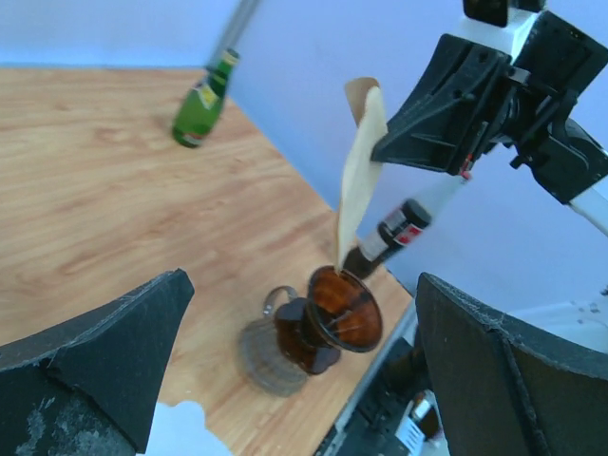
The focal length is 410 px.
Q1. How far away does the spot at pixel <121, 356> sit from the point where this was shot?
A1. Around 3.9 in

Q2. What's the length of the vector from the spot at pixel <175, 153> to the spot at pixel <286, 333>?
A2. Around 16.0 in

Q3. Say the depth of the spot at pixel <122, 89>.
A3. Around 29.0 in

